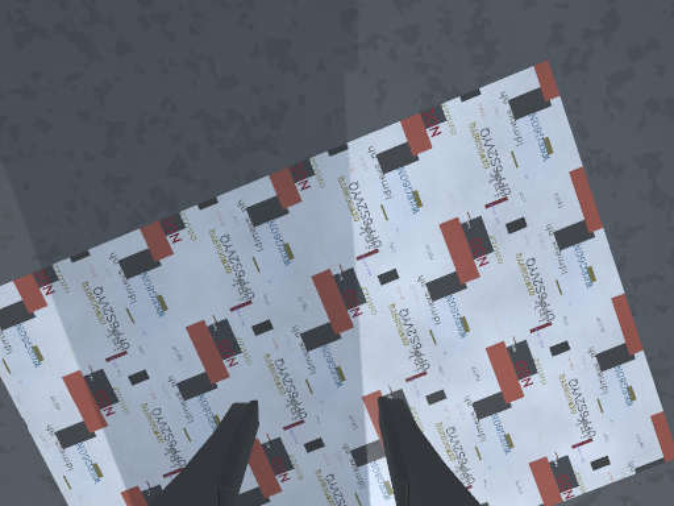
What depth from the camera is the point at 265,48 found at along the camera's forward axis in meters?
0.200

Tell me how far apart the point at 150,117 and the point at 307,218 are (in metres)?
0.085

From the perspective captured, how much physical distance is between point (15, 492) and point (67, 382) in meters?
0.065

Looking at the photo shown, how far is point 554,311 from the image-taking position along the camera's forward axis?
21.7cm

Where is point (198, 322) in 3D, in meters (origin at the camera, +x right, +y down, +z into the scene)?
(-0.067, 0.033, 0.214)

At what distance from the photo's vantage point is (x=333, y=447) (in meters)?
0.224

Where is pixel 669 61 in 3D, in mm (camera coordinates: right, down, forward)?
(153, -88, 204)

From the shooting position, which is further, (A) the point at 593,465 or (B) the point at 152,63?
(A) the point at 593,465

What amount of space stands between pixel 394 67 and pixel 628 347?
0.178 metres

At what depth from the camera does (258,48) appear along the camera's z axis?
0.200 m

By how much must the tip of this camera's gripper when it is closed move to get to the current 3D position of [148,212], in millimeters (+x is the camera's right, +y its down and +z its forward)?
(-83, -65, 78)

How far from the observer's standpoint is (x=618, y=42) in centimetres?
20.3

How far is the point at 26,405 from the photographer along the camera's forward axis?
21.8cm

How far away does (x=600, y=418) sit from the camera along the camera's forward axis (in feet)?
0.736

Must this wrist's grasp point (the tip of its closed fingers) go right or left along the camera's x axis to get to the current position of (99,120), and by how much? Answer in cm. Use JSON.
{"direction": "left", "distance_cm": 10.3}

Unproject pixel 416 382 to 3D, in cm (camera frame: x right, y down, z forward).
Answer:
(4.0, 6.4, 22.0)

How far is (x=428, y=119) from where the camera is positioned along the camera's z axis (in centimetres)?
20.5

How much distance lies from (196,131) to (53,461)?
0.586 feet

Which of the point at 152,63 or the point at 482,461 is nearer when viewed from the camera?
the point at 152,63

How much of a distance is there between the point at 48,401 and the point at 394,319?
174 mm

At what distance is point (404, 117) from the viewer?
0.205 metres

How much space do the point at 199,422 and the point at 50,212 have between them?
123mm

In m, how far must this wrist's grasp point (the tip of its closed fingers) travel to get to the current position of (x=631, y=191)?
0.183

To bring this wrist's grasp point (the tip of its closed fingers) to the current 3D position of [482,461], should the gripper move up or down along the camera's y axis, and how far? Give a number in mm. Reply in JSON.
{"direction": "down", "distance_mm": 60}
